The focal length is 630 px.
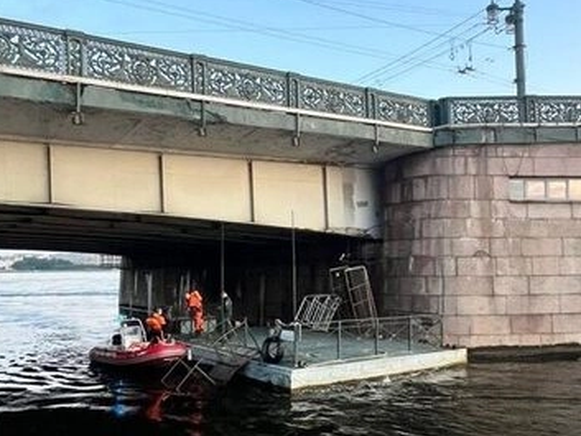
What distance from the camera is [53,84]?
13.9 meters

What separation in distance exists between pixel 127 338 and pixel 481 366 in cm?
1079

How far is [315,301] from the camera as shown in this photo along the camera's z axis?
22621mm

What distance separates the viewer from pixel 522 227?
1957 centimetres

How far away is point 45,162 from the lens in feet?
53.5

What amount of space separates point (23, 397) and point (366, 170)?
41.6 ft

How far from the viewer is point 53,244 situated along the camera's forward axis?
34.0 meters

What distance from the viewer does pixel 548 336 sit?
19031mm

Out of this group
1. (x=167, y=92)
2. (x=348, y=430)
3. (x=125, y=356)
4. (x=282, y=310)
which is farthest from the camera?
(x=282, y=310)

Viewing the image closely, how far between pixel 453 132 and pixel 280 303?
10.6 metres

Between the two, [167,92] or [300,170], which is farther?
[300,170]

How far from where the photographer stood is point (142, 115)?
1518 cm

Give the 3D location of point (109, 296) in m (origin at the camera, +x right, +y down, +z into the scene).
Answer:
(-22.68, 10.00, 80.47)

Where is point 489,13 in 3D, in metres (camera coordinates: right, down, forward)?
(8.18, -8.36, 25.63)

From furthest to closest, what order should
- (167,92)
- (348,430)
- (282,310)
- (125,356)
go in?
(282,310), (125,356), (167,92), (348,430)

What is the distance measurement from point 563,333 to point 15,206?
1610cm

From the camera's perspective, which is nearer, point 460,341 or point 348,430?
point 348,430

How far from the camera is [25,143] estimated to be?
16067mm

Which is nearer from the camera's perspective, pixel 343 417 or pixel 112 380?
pixel 343 417

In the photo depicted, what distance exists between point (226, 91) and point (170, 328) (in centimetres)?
1428

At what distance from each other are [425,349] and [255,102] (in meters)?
8.50

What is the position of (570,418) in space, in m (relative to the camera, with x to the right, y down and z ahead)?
(5.33, 3.82, 11.51)

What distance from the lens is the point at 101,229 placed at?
949 inches
